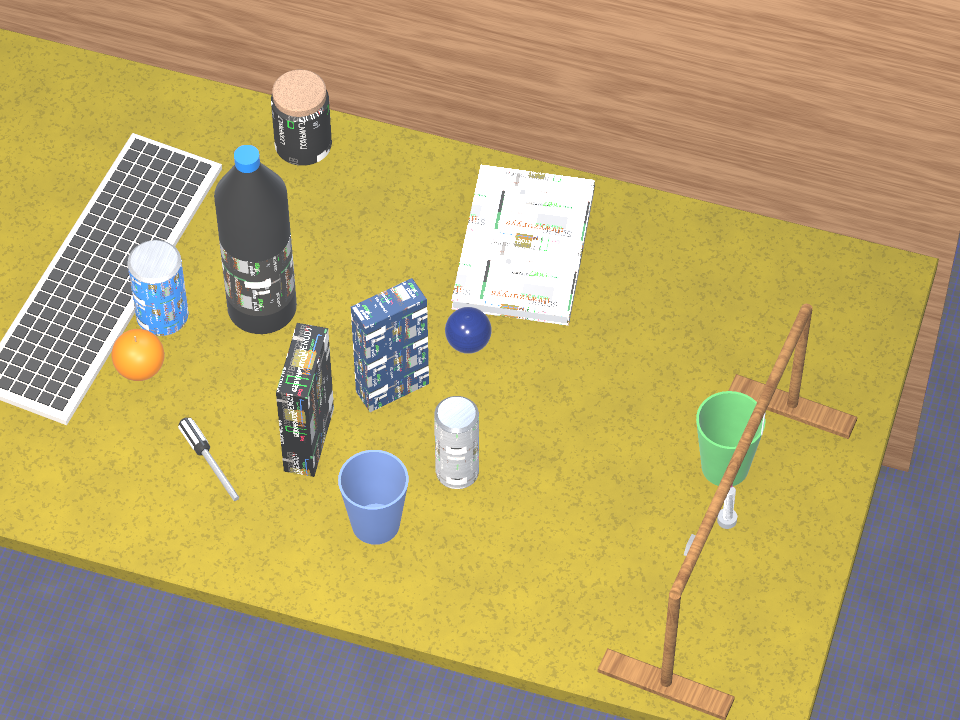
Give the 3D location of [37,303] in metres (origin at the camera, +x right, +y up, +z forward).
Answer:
(-0.558, 0.071, 3.923)

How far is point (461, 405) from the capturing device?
369.7 centimetres

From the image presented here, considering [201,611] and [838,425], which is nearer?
[838,425]

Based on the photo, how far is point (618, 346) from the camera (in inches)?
153.81

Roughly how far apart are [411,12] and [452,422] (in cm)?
73.6

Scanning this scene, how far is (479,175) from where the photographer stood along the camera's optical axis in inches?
158.82

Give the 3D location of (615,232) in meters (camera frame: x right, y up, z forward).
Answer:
(0.174, 0.164, 4.006)

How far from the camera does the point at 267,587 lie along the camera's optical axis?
146.16 inches

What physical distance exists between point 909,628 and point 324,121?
1216 mm

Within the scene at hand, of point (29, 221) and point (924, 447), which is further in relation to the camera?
point (924, 447)

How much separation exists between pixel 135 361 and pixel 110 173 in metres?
0.327

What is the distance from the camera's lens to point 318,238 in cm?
400.1

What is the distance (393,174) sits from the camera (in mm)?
4059

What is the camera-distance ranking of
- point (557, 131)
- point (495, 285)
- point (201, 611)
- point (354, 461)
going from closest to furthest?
point (354, 461) < point (495, 285) < point (557, 131) < point (201, 611)

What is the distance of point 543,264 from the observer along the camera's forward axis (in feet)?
12.974

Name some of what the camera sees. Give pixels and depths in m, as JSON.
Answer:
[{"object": "bolt", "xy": [728, 511], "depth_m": 3.608}, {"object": "can", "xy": [456, 442], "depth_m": 3.697}]

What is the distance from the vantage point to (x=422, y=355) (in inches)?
150.17

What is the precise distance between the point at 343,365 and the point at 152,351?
239 mm
